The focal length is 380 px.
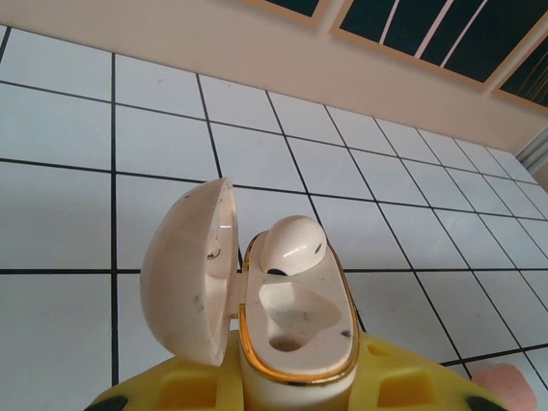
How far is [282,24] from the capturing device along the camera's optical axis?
0.480 metres

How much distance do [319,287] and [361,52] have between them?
1.727 ft

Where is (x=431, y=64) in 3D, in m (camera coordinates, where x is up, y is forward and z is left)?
(0.217, 0.585, -0.243)

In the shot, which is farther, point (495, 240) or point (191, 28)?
point (495, 240)

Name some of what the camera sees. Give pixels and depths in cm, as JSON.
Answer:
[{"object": "seated earbud", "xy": [293, 244], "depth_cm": 8.5}, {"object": "charging case", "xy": [299, 335], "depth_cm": 7.1}]

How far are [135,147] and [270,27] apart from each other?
239 mm

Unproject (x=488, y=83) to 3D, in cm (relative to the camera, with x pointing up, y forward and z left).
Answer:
(20.9, 64.6, -36.8)

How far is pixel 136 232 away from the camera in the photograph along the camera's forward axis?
30.1cm

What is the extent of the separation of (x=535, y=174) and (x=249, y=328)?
957 millimetres

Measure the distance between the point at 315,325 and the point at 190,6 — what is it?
1.486 ft

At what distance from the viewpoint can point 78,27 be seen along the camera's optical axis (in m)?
0.427

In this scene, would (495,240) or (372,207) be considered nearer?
(372,207)

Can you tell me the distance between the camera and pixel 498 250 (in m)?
0.512

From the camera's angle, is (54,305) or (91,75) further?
(91,75)

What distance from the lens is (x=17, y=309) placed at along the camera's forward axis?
23.0 centimetres

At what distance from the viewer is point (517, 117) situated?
734 millimetres

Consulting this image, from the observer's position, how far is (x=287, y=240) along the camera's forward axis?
0.085 m

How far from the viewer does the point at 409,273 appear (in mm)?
402
